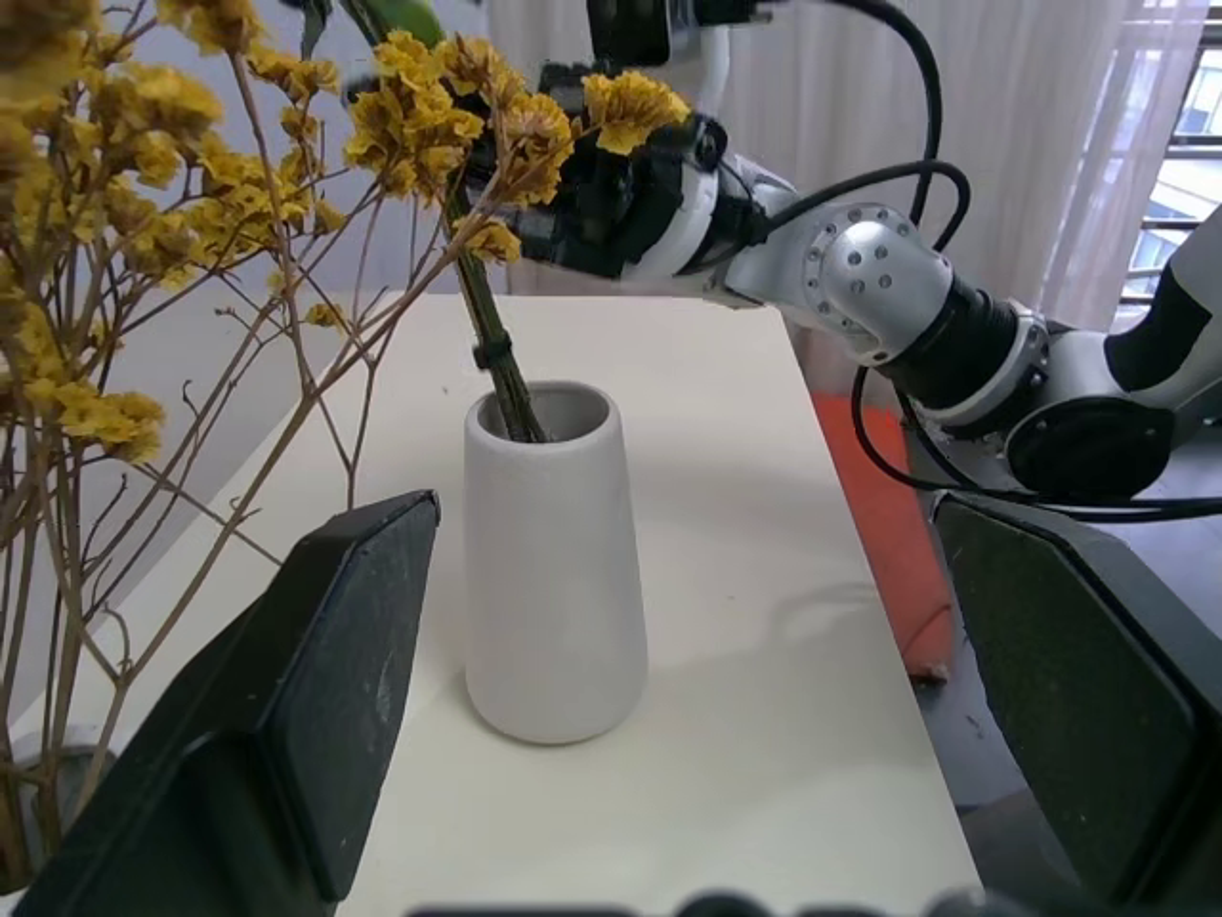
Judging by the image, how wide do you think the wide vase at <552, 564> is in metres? Something like 0.069 meters.
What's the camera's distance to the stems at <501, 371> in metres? Estimated at 0.274 meters.
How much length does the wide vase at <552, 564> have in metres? It measures roughly 0.152 meters.
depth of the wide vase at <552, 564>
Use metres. I'd estimate 0.285 meters.
